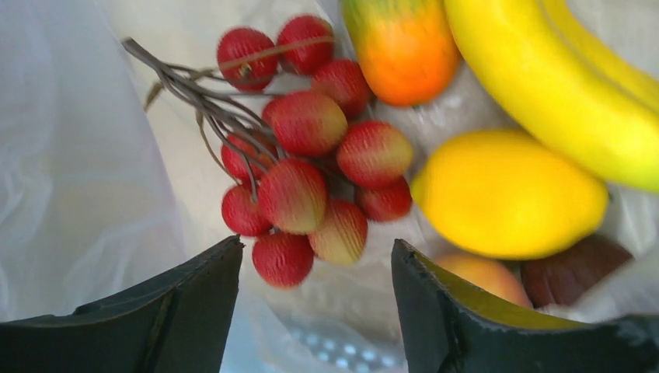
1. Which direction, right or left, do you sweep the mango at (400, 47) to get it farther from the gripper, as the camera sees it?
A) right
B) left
A)
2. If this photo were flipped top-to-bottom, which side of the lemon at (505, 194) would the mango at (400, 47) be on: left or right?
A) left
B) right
A)
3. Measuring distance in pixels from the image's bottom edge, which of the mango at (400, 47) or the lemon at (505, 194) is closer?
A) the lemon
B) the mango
A)
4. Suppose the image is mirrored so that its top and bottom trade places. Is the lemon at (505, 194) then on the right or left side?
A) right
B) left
A)
